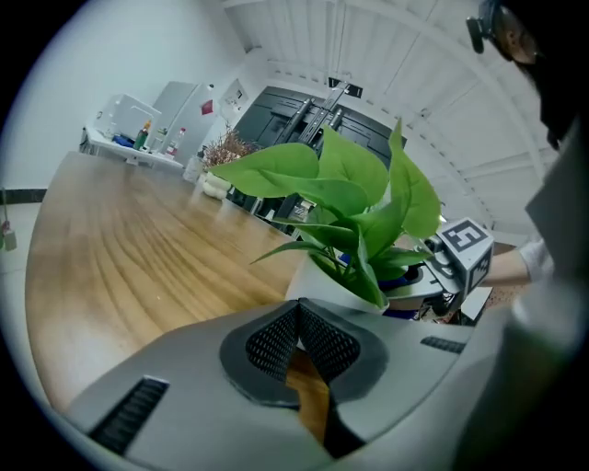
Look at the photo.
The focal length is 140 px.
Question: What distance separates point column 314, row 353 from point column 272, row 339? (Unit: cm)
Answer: 3.5

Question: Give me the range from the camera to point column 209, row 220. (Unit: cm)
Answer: 28.8

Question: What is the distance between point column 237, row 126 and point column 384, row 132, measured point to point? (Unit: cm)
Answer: 107.3

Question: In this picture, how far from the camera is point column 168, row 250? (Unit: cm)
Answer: 13.9

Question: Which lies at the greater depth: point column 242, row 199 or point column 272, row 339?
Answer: point column 242, row 199

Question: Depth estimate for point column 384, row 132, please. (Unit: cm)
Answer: 71.8

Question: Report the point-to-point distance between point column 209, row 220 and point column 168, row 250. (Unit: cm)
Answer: 16.3

